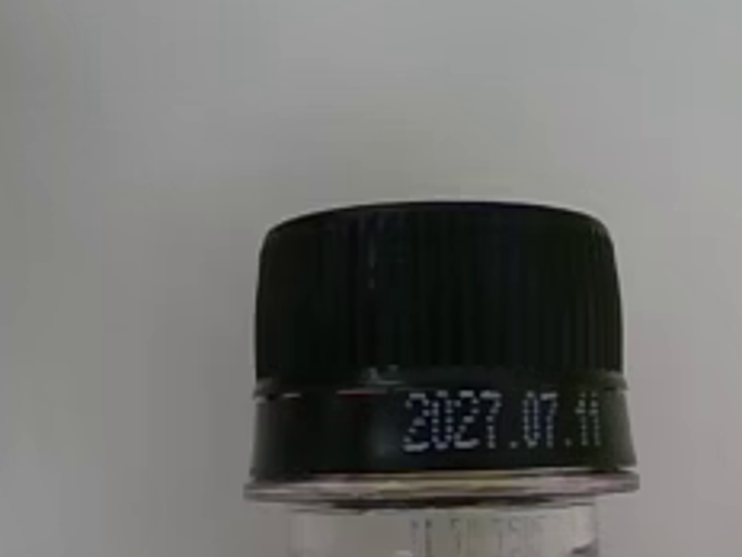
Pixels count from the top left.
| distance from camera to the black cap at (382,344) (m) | 0.104 |
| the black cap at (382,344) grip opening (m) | 0.023 |
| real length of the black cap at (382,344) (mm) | 33 |
